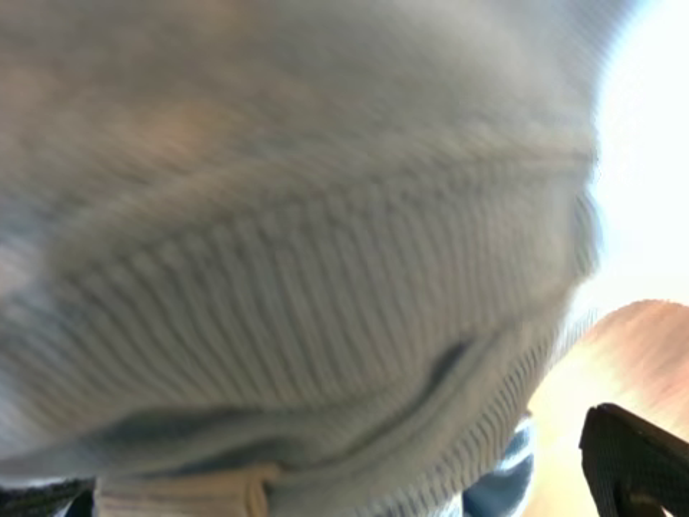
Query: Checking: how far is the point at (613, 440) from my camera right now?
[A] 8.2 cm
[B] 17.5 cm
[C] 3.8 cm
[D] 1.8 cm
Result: [A] 8.2 cm
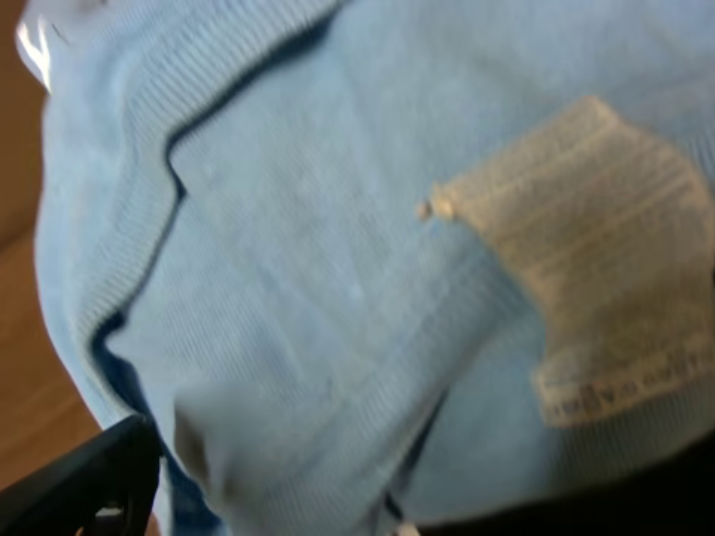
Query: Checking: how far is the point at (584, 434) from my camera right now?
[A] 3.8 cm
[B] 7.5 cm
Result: [B] 7.5 cm
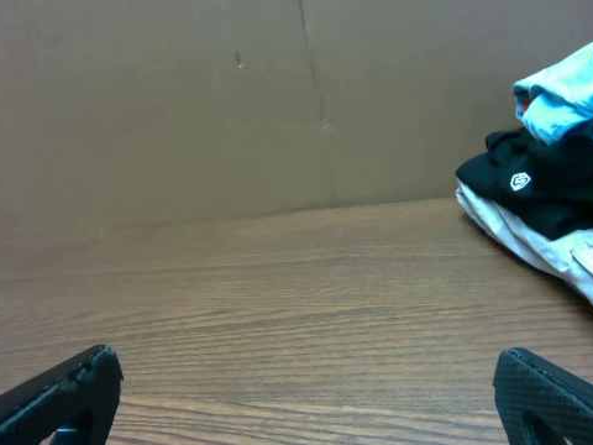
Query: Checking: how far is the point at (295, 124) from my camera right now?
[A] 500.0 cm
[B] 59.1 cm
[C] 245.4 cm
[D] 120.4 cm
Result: [B] 59.1 cm
